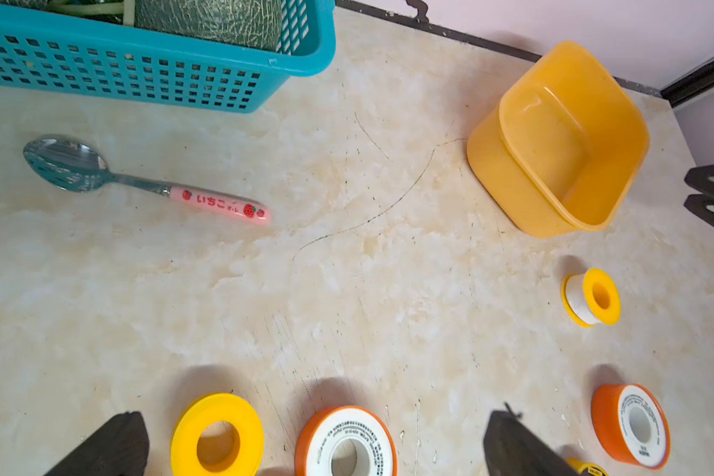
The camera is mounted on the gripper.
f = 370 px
Question: If this image is rotated 90 degrees counterclockwise, would the orange spool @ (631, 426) end up above or below the gripper?
Answer: Above

Question: To approach the orange spool from its side facing away from the gripper, should you come in from the right or left, in the camera's view?
Answer: Right

